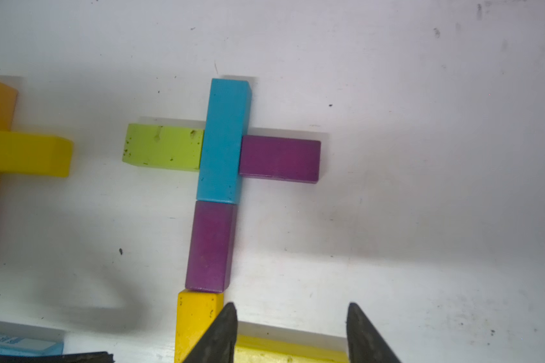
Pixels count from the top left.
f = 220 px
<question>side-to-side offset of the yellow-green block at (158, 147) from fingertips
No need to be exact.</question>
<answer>Approximately 4 inches to the left.</answer>
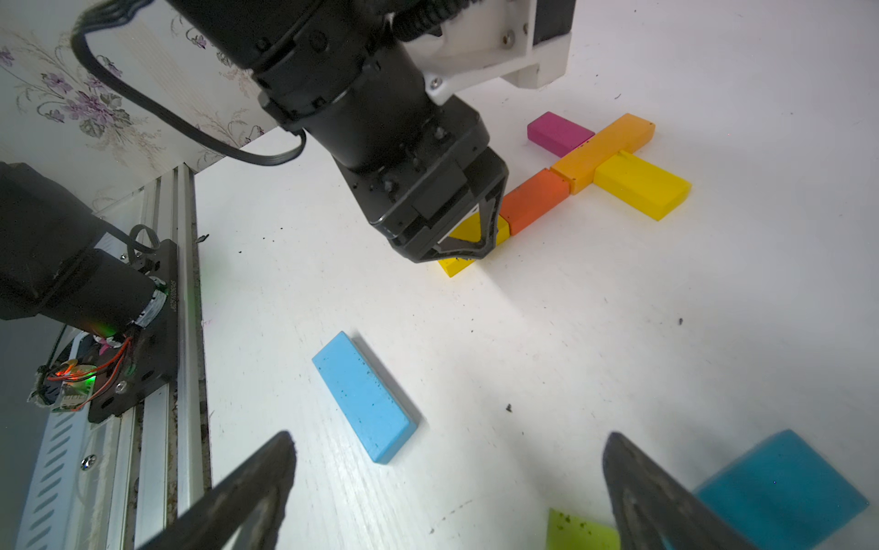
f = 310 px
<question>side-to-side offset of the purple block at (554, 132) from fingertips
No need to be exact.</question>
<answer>Approximately 4 inches to the right.</answer>
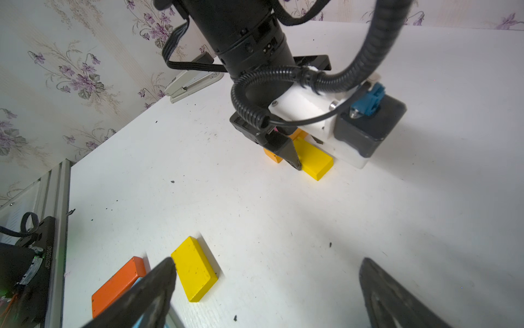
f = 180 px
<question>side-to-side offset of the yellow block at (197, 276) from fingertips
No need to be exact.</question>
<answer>Approximately 3 inches to the left.</answer>
